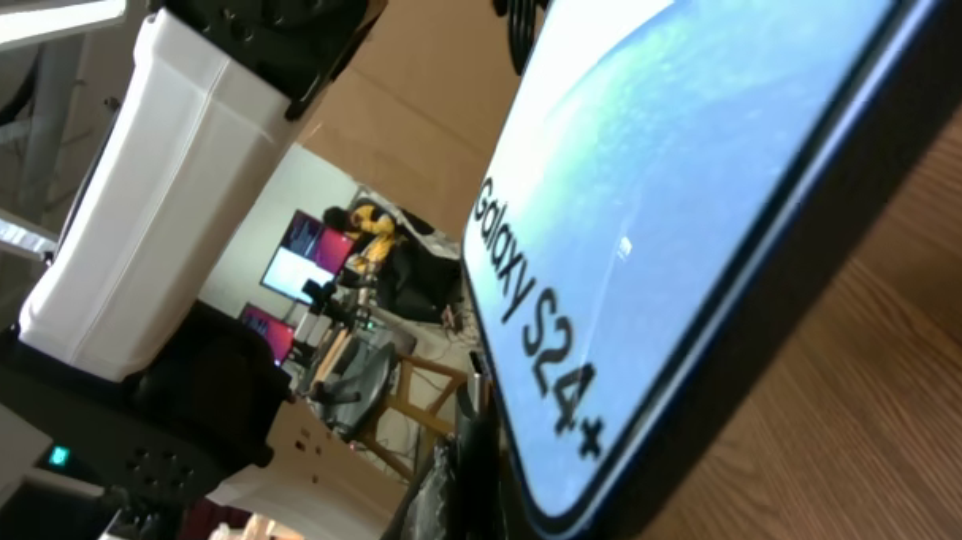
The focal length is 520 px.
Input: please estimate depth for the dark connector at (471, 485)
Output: 3.1 inches
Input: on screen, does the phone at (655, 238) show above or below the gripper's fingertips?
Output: Above
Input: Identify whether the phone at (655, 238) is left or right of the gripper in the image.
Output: Right
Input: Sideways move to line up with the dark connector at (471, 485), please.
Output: 0.1 inches left
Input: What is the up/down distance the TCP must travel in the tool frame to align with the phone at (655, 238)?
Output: 2.2 inches up
